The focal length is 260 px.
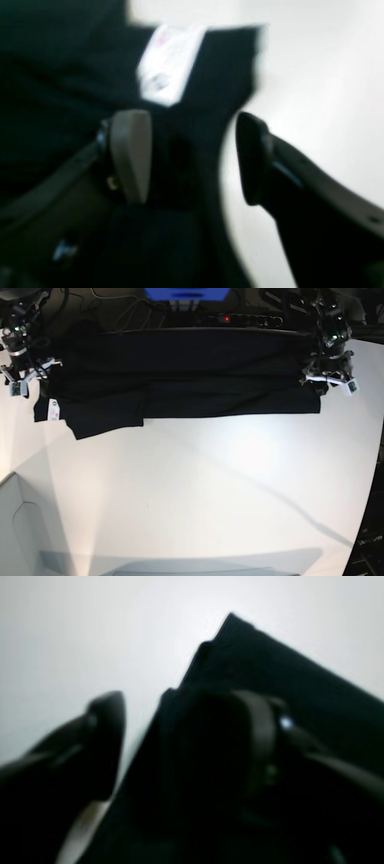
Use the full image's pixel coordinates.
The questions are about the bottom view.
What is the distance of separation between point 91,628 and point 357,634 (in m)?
0.176

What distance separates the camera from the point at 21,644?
157 mm

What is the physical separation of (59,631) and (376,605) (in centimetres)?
21.4

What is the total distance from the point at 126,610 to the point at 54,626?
4.6 centimetres

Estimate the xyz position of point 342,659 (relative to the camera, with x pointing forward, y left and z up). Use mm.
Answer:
(177, -98, 39)

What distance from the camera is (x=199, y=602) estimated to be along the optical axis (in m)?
0.175

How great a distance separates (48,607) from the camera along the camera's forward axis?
0.163m

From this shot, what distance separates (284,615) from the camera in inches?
7.07

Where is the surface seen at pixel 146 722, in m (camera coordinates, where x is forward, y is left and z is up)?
(0.153, 0.027, -0.002)

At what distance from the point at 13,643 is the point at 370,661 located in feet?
0.755

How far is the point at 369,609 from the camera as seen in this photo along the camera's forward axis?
0.615 feet

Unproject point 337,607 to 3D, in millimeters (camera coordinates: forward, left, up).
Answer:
(185, -99, 77)

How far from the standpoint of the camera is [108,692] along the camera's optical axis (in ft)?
0.512

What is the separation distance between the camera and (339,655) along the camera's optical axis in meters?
0.178

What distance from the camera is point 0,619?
0.158 m

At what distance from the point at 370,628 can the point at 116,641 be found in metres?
0.171

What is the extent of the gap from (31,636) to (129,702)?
7.5 cm

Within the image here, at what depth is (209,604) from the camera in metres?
0.175
